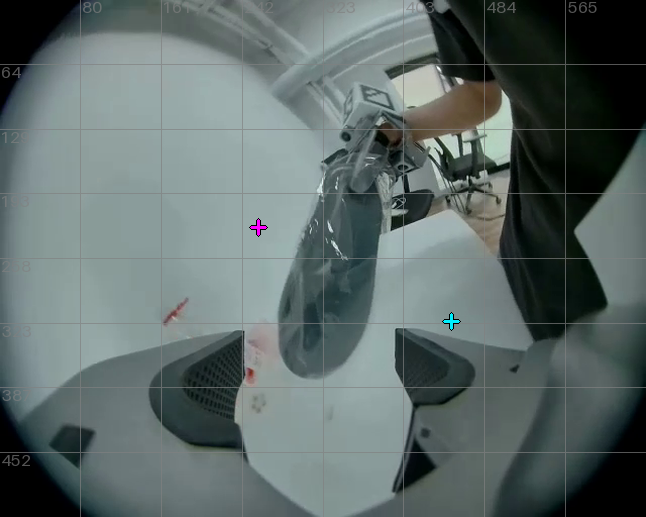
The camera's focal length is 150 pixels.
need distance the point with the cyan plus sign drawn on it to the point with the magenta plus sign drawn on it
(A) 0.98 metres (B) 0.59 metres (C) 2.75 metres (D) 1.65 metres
B
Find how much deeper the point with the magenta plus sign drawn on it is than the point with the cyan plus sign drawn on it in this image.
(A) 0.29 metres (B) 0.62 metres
A
